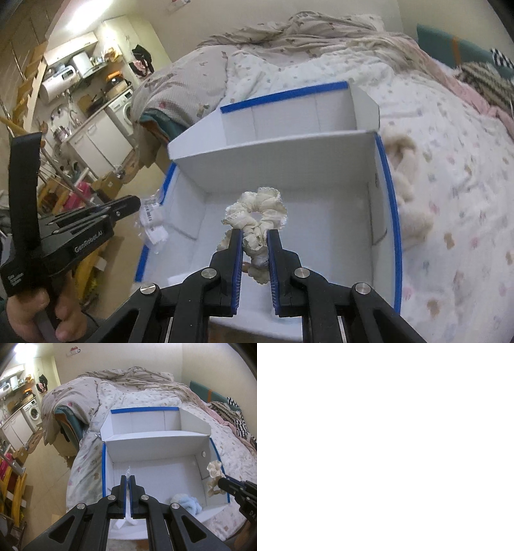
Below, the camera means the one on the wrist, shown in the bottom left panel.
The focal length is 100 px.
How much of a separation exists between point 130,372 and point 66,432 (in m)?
1.21

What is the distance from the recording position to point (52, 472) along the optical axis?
93.5 cm

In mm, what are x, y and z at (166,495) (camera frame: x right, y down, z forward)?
(123, 138, 277)

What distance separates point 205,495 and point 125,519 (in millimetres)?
294

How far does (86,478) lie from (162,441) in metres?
0.29

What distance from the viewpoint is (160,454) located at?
0.32m

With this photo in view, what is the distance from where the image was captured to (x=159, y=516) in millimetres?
56

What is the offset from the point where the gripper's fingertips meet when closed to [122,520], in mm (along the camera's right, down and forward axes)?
(-12, 143, 80)

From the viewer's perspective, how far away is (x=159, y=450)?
29.2 centimetres

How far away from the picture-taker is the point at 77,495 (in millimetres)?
298

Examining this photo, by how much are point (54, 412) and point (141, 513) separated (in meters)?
0.50

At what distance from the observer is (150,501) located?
73 mm

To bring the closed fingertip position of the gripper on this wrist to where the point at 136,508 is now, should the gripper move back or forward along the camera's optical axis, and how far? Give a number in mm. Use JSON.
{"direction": "back", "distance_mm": 61}

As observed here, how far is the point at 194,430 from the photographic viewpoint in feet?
1.09

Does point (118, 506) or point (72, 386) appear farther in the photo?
point (72, 386)

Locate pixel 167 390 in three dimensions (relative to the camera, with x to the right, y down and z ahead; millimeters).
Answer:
(426, -657, 837)

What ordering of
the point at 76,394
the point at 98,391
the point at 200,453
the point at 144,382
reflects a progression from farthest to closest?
the point at 144,382 > the point at 98,391 > the point at 76,394 > the point at 200,453

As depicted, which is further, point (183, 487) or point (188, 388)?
point (188, 388)

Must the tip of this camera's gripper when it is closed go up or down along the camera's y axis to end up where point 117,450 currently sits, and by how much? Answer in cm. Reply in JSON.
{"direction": "up", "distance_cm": 4.0}

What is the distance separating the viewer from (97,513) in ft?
0.19

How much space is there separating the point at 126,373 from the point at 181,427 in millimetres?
1202

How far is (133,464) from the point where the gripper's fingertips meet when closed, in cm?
21.1

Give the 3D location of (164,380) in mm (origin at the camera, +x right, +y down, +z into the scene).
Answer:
(501, -961, 996)

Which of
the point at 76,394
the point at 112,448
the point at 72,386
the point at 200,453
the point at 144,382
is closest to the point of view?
the point at 112,448

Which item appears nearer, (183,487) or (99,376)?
(183,487)

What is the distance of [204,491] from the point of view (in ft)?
0.85

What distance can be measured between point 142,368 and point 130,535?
1.68 m
